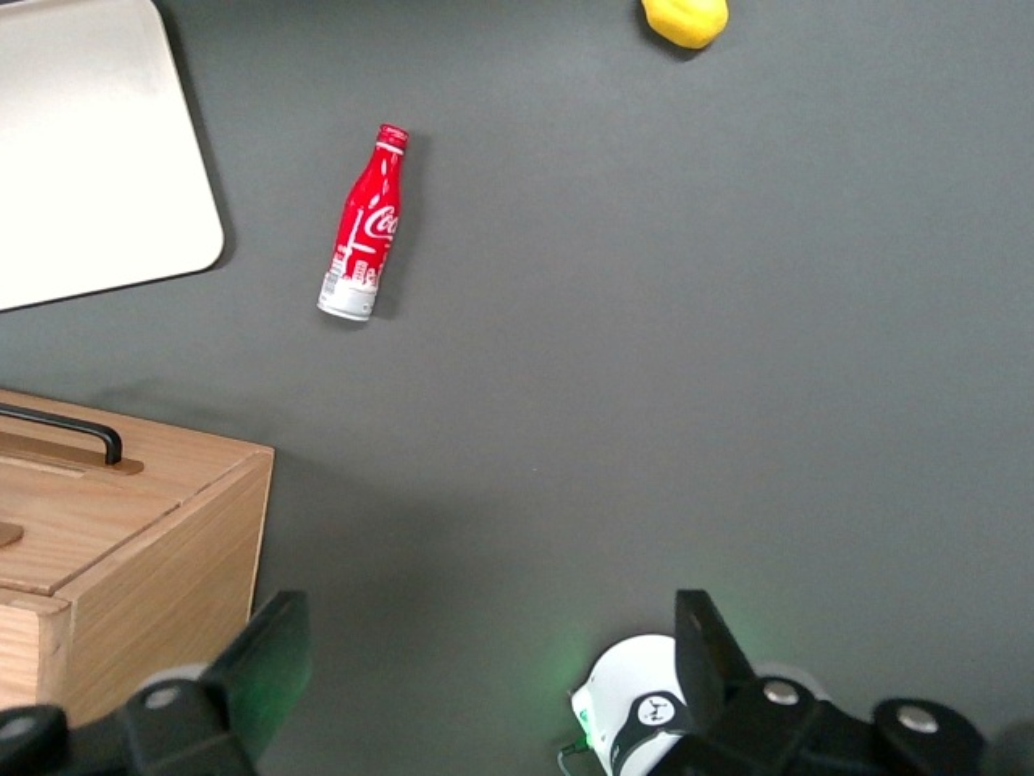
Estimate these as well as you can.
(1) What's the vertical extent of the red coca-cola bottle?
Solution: I'd say 49 mm.
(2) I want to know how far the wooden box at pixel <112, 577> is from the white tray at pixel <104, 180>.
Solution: Around 414 mm.
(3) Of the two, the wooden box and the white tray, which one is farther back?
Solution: The more distant is the white tray.
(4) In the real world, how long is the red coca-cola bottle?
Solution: Maybe 186 mm.
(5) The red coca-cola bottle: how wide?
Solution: 52 mm wide.
